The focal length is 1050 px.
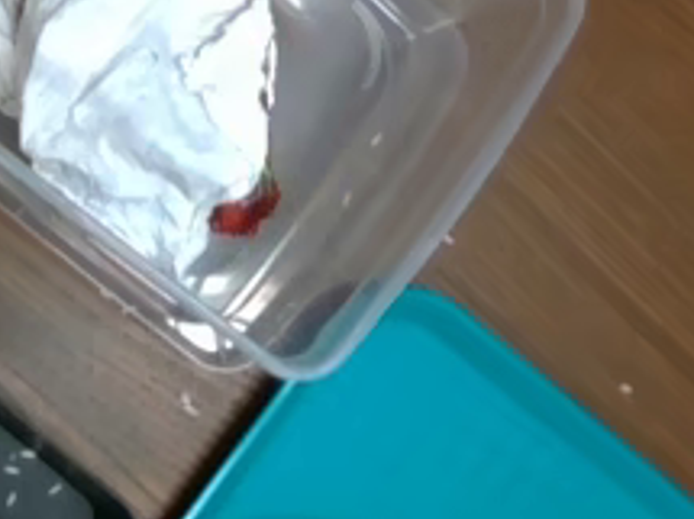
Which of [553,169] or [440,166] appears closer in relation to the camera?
[440,166]

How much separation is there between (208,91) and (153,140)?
2.8 centimetres

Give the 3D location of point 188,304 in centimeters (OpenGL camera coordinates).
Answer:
(-5.6, -1.6, -36.1)

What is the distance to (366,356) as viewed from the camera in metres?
0.475

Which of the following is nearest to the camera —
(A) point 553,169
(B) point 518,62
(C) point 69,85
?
(C) point 69,85

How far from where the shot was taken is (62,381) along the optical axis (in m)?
0.419

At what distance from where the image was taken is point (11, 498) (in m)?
0.408

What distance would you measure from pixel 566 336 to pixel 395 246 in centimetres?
16.7

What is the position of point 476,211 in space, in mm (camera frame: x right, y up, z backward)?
(56, 22, -501)

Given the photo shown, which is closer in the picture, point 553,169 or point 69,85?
point 69,85

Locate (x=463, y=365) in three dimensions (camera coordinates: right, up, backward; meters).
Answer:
(0.050, -0.049, -0.495)

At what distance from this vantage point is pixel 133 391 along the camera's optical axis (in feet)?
1.419

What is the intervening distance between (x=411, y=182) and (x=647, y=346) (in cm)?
17.6

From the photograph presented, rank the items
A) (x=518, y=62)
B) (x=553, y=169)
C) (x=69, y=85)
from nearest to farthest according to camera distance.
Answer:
1. (x=69, y=85)
2. (x=518, y=62)
3. (x=553, y=169)

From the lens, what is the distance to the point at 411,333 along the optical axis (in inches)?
19.05

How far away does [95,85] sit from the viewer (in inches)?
14.71

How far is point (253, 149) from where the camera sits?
0.399m

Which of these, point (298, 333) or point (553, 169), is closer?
point (298, 333)

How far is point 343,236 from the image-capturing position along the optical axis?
452 mm

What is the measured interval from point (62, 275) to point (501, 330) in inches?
8.15

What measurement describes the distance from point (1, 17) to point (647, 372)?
0.348 meters

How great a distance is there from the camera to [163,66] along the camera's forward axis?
382 mm

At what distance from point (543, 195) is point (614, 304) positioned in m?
0.065
